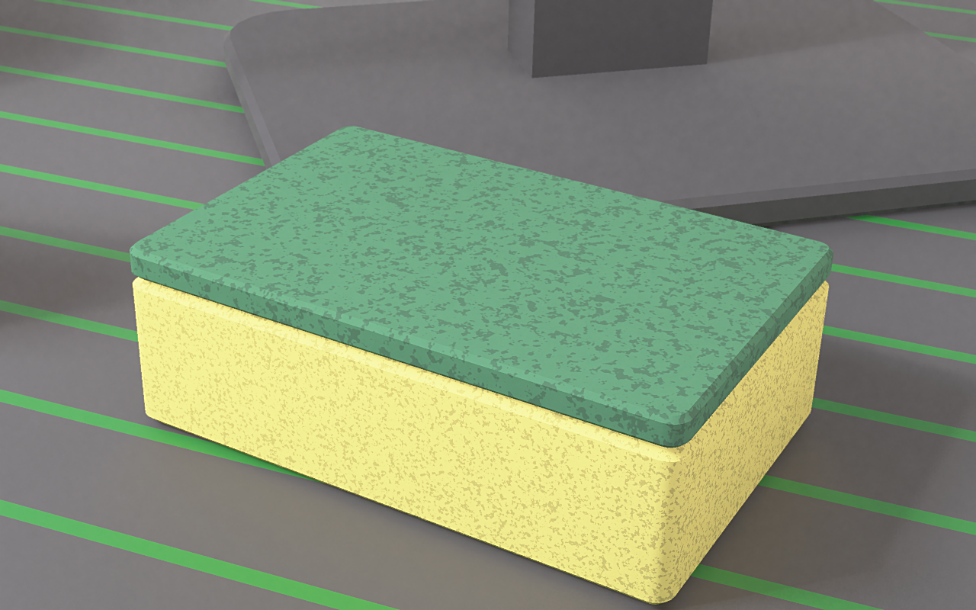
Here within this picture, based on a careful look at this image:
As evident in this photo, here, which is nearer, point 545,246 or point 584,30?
point 545,246

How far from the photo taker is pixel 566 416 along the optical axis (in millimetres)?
251

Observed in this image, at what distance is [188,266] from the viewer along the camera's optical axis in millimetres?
281

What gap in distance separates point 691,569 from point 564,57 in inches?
8.71

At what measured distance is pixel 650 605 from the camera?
0.851 feet

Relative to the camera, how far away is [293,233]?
294 mm

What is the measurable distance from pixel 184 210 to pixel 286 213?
97mm

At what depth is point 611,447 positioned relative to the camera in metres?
0.247

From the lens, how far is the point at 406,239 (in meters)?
0.292

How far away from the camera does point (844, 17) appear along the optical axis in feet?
1.662

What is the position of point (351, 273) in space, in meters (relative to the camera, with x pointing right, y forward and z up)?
(-0.025, 0.280, 0.006)

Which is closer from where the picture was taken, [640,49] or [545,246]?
[545,246]

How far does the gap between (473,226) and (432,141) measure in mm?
114

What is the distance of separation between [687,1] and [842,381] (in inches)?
6.57

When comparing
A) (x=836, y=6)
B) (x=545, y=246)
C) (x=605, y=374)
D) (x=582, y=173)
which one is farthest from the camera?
(x=836, y=6)

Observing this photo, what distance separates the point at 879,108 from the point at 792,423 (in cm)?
16.6

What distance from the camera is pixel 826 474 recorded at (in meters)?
0.294

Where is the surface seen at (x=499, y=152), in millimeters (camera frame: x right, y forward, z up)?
(3, 402, 39)

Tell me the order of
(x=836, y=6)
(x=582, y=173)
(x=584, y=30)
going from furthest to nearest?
(x=836, y=6)
(x=584, y=30)
(x=582, y=173)

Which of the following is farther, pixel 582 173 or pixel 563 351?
pixel 582 173

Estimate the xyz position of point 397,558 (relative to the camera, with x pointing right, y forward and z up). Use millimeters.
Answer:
(-16, 269, -44)

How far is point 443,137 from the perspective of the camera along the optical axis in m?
0.410

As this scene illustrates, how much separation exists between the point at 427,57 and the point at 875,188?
5.68 inches
